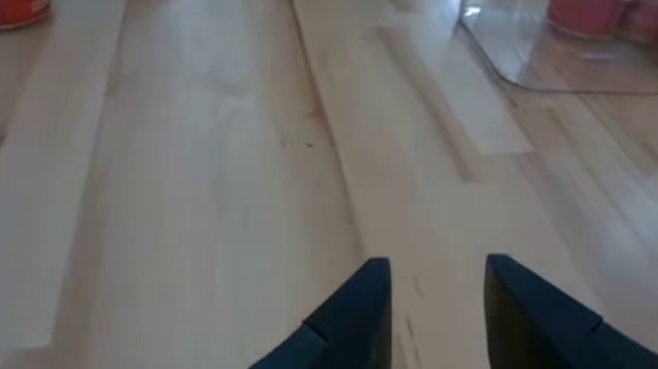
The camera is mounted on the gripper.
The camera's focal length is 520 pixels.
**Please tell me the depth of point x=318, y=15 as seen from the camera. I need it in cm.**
46.4 cm

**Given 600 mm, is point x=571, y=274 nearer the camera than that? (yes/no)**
yes

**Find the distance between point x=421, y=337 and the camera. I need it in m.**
0.234 m

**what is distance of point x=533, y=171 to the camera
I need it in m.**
0.330 m

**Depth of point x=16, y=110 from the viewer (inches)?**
13.0 in

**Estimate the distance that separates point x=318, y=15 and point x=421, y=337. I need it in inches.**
12.6 in

